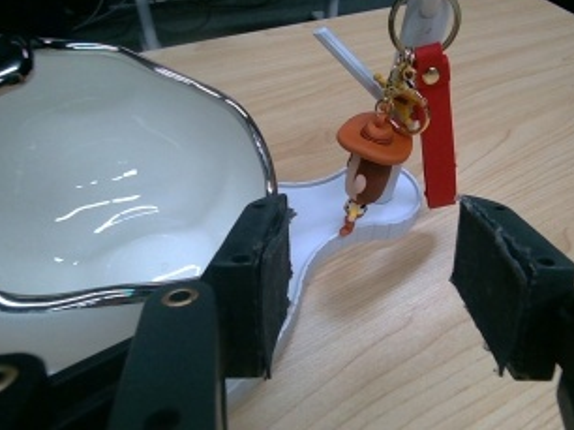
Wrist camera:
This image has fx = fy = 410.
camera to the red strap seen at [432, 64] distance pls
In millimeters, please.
179 millimeters
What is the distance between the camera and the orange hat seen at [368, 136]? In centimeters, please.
19.3 centimeters
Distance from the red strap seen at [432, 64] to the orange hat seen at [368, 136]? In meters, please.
0.042 meters
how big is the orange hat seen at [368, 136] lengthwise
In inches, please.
1.4 inches
